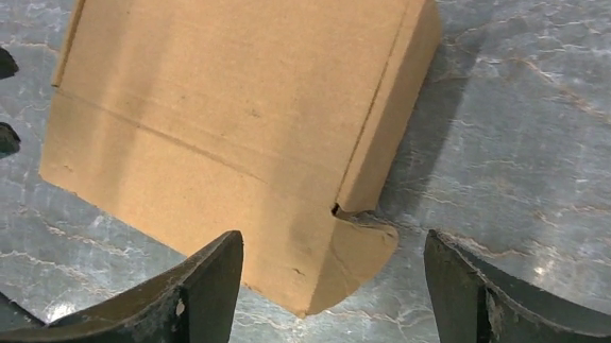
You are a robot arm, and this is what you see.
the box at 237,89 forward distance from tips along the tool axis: 6.9 centimetres
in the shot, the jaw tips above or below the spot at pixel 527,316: above
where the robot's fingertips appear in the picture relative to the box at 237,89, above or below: below
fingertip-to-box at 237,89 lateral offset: left: 4.1 centimetres
